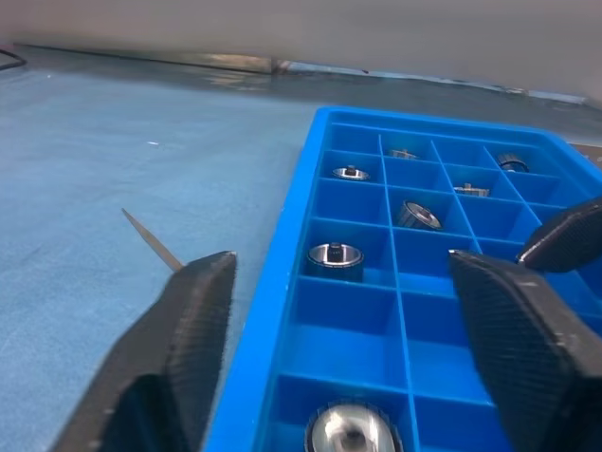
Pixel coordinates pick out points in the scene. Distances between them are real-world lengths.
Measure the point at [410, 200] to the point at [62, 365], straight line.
Somewhere around 24.0 centimetres.
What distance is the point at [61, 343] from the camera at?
It's about 19.4 centimetres away.
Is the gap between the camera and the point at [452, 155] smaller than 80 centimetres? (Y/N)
Y
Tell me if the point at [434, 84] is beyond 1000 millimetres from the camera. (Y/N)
N
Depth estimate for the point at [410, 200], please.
I'd say 27.7 centimetres.
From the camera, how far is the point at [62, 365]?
I'd say 18.4 centimetres.
